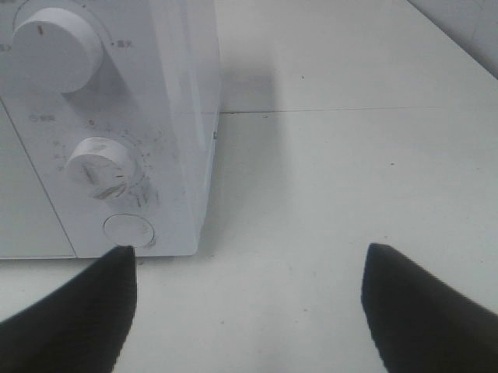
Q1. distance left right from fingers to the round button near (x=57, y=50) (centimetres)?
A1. It comes to 8.8 cm left.

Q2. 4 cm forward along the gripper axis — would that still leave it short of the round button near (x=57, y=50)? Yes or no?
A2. yes

